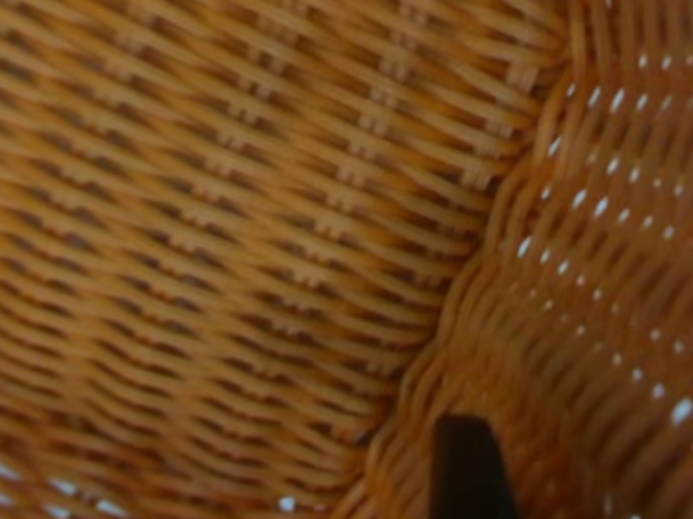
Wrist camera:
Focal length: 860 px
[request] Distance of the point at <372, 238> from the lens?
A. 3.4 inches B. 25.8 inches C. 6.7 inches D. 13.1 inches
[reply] C
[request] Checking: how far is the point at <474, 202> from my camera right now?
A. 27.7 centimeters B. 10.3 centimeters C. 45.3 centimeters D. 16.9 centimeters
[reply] D
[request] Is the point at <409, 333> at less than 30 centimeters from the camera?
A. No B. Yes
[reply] B
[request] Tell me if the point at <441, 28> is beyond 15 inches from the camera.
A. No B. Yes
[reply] A
